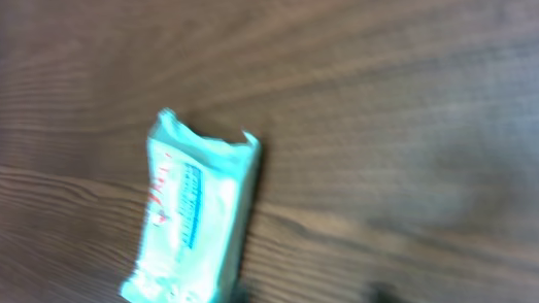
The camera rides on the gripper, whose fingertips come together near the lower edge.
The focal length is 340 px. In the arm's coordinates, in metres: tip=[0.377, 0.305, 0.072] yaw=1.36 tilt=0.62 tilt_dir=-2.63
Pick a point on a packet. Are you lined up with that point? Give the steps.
Packet: pixel (178, 285)
Spot straight below the gripper: (380, 246)
Error right in the image ≈ -0.115 m
Error up in the image ≈ -0.029 m
Image right, in the arm's axes = (cos(yaw), sin(yaw)) = (cos(1.36), sin(1.36)) = (0.209, 0.978)
Image up, in the arm's axes = (-sin(yaw), cos(yaw)) = (-0.978, 0.209)
Move = error right * image right + error up * image up = -0.115 * (0.209, 0.978) + (-0.029) * (-0.978, 0.209) = (0.004, -0.119) m
Target = tip + move = (0.377, 0.305) + (0.004, -0.119) = (0.381, 0.186) m
Length of the move = sqrt(0.004^2 + (-0.119)^2) = 0.119 m
Lined up (within 0.02 m)? 0.119 >= 0.02, so no
